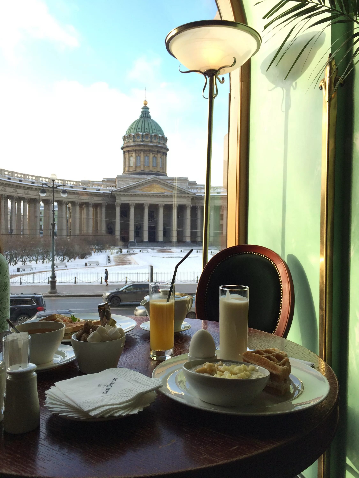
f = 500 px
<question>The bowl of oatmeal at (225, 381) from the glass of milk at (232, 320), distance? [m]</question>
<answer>~0.272 m</answer>
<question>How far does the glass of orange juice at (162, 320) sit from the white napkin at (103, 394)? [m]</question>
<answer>~0.267 m</answer>
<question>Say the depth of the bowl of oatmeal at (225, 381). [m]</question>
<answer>~0.744 m</answer>
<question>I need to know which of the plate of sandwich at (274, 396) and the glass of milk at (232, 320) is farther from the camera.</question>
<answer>the glass of milk</answer>
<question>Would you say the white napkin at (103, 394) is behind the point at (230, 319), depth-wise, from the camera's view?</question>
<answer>no</answer>
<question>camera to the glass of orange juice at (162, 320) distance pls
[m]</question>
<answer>~1.020 m</answer>
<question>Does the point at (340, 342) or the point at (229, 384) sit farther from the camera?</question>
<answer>the point at (340, 342)</answer>
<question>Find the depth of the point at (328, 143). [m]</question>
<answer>~1.417 m</answer>
